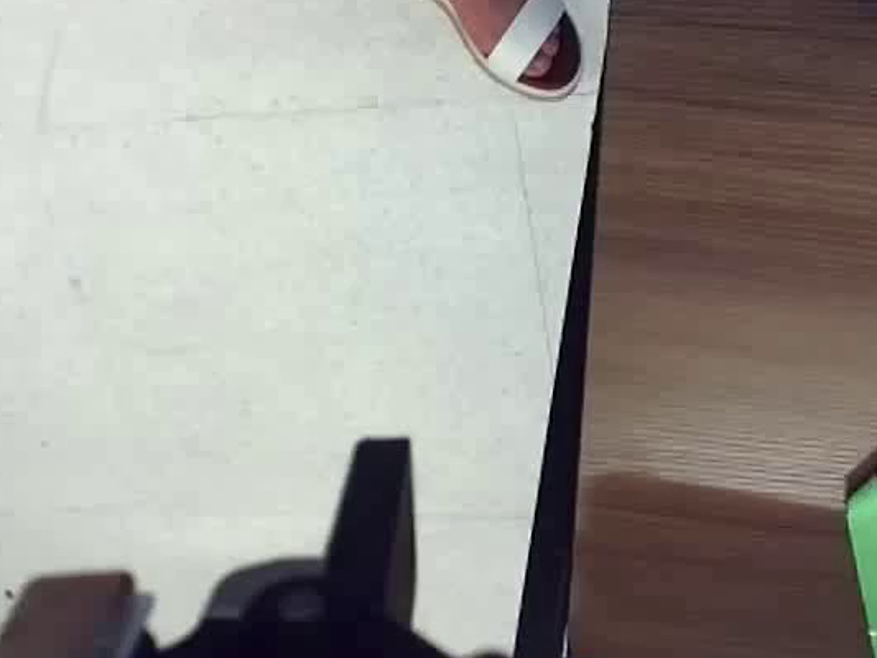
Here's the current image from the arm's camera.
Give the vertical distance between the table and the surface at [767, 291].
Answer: It's 0.0 in up.
